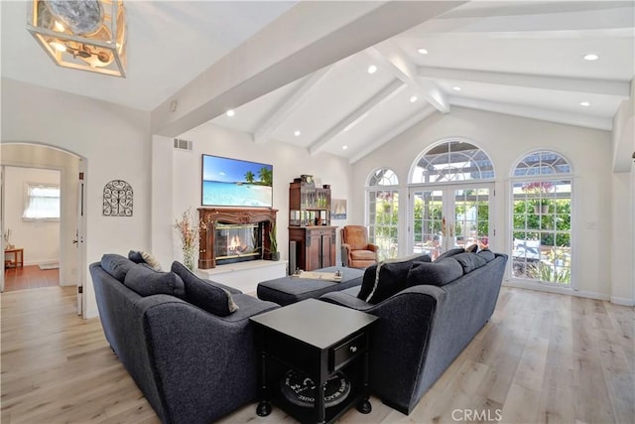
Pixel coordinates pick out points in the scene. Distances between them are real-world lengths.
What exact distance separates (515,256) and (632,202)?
1.83 m

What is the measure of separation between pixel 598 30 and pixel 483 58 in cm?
145

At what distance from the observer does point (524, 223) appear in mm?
5578

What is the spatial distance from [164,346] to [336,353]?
3.16 feet

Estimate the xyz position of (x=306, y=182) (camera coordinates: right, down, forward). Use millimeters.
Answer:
(-242, -632, 6320)

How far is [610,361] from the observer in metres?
2.75

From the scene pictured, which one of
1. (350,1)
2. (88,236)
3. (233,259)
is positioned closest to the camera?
(350,1)

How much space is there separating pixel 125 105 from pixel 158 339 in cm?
373

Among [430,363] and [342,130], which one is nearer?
[430,363]

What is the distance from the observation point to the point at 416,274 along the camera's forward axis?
7.39 feet

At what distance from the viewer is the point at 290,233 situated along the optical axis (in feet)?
21.0

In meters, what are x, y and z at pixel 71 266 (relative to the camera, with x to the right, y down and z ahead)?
(-4.67, 1.04, 5.66)

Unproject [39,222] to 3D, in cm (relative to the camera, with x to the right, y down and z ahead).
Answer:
(-720, 28, 771)

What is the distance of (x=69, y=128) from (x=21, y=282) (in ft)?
13.2

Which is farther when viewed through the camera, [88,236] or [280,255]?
[280,255]

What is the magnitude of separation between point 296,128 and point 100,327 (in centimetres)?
442

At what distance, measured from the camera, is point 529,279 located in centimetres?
549

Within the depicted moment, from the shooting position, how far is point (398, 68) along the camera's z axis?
4.29m

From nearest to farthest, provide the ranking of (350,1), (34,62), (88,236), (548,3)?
(350,1), (548,3), (34,62), (88,236)

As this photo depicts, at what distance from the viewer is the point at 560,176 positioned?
17.0 ft

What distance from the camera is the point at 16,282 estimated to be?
565cm

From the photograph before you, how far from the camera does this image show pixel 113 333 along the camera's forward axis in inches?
99.7

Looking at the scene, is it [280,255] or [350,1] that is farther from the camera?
[280,255]
